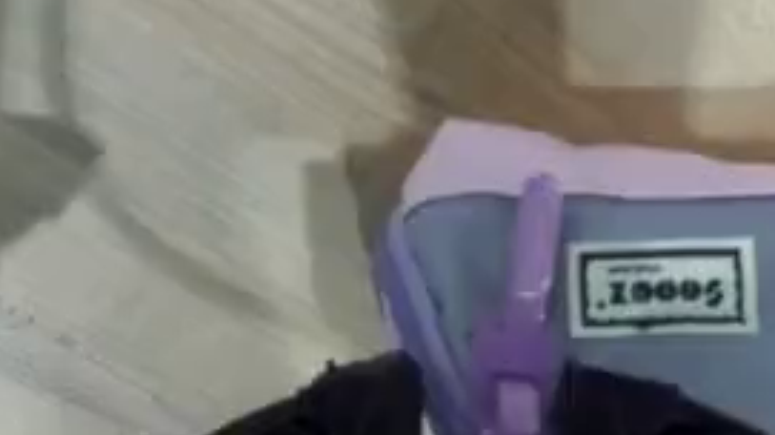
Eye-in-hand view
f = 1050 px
What's the grasp width for the small white label?
The width across the small white label works out to 1.9 centimeters.
What is the length of the small white label at its widest or tallest, whichever is longer?
In real life, the small white label is about 3.9 centimeters long.
Can you tell how far the small white label is from the camera?
The z-distance from the camera to the small white label is 21.9 centimeters.
